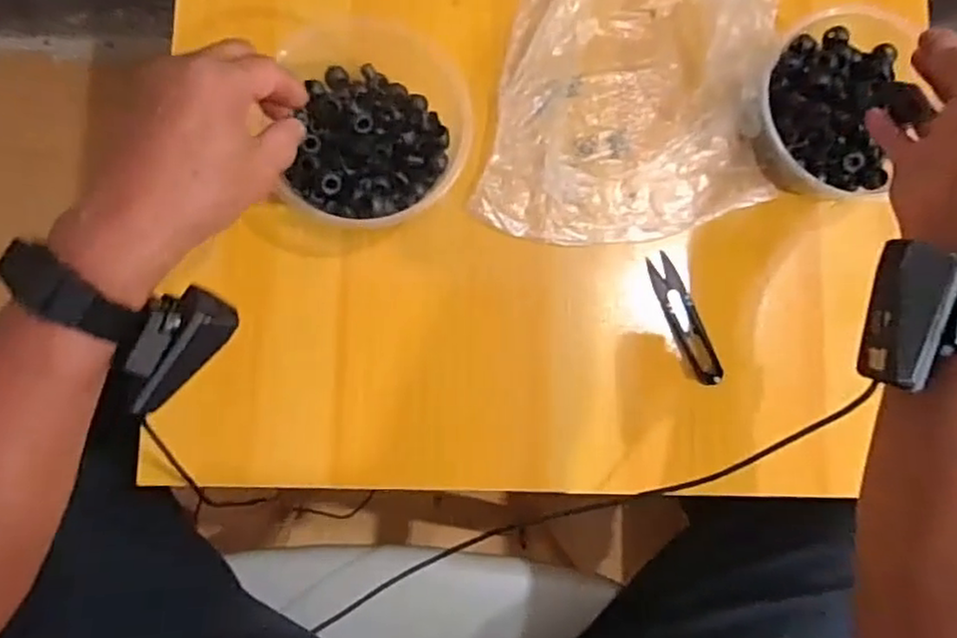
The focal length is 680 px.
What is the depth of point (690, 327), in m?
0.501
